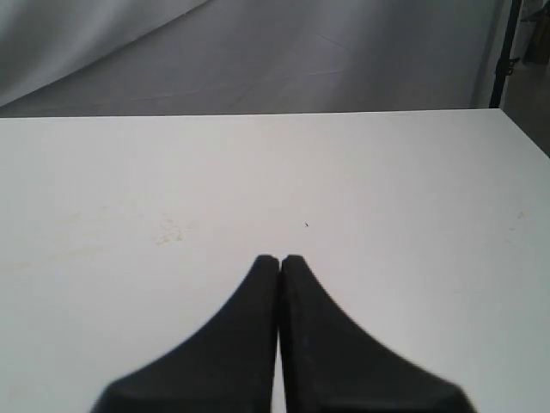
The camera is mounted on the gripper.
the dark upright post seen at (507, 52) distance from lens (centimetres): 100.7
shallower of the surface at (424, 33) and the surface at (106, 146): surface at (106, 146)
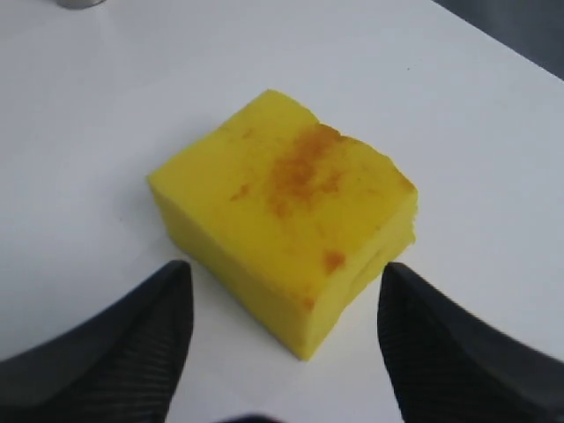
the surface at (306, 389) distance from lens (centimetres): 22.6
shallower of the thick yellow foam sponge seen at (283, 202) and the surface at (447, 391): surface at (447, 391)
